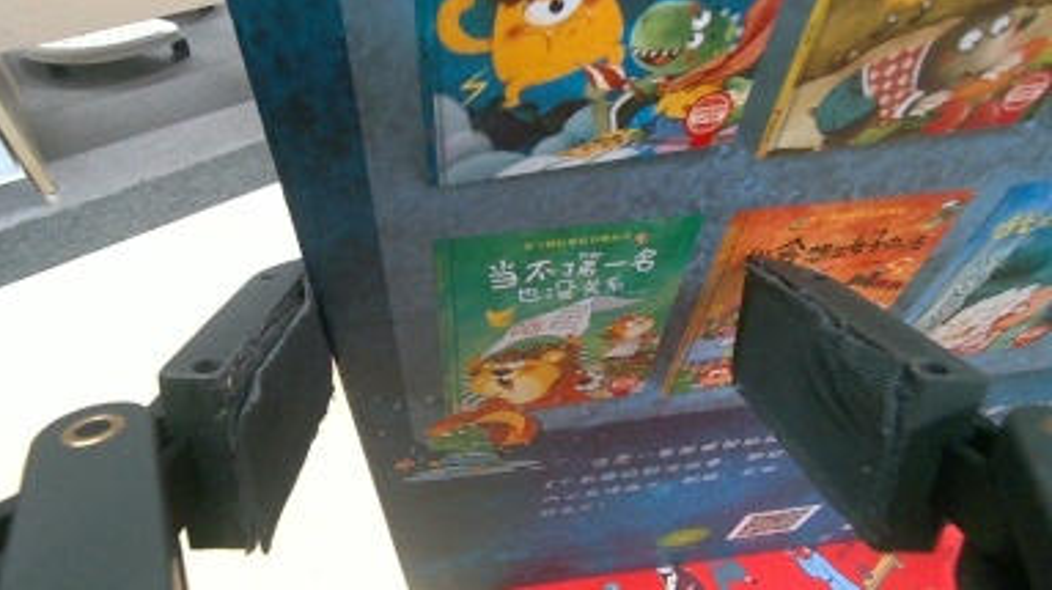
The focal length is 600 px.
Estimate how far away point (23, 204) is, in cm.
129.7
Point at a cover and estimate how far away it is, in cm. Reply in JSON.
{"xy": [597, 34], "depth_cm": 6.5}
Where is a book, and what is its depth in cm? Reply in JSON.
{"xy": [924, 50], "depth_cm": 7.1}
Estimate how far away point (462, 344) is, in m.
0.096
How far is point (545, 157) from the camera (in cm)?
7.5
